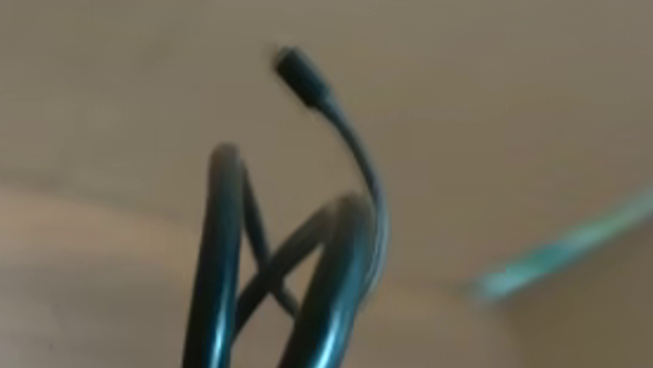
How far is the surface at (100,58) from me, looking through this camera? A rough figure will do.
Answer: About 616 millimetres from the camera.
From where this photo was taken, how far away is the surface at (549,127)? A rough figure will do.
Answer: Approximately 883 millimetres.
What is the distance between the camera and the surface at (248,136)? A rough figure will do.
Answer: Close to 751 millimetres.
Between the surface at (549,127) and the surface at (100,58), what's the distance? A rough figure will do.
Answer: Approximately 498 millimetres.
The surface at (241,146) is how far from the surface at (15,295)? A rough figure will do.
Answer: Roughly 261 millimetres.
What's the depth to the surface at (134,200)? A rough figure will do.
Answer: Somewhere near 778 millimetres.
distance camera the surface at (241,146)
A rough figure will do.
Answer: The surface at (241,146) sits about 758 millimetres away.
